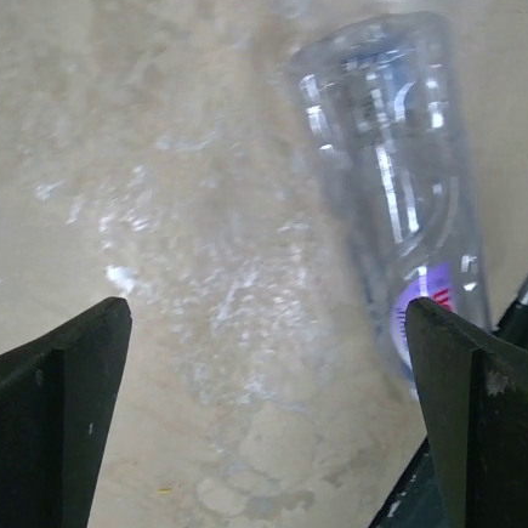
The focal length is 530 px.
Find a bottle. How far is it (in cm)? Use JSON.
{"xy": [372, 81], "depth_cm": 21.3}
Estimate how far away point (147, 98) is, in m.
0.207
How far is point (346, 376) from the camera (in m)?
0.296
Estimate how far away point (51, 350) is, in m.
0.102
